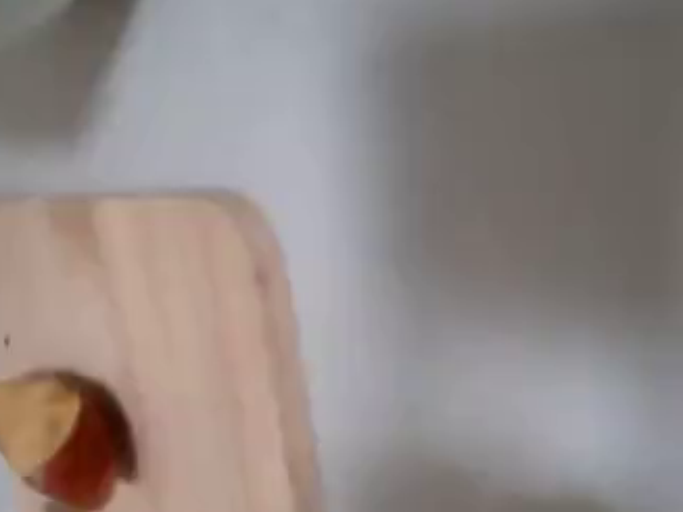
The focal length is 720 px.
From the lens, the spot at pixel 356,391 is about 10.6 cm away.
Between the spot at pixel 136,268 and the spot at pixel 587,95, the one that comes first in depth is the spot at pixel 587,95.
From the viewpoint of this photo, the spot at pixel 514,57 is 8.1 cm away.
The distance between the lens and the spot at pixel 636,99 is 7.4 cm.
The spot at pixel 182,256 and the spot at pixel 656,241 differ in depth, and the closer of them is the spot at pixel 656,241.
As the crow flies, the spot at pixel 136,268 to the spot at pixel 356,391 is 4.6 cm.
